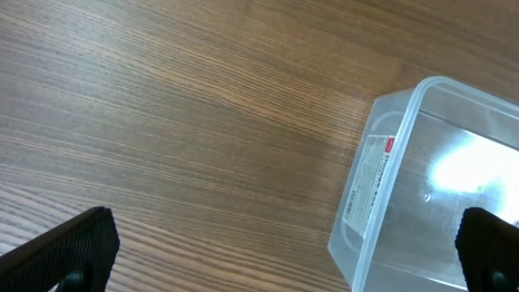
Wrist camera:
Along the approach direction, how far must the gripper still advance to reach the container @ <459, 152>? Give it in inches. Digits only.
9.7

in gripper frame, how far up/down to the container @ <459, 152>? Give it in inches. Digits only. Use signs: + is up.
-5.8

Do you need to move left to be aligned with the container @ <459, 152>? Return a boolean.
False

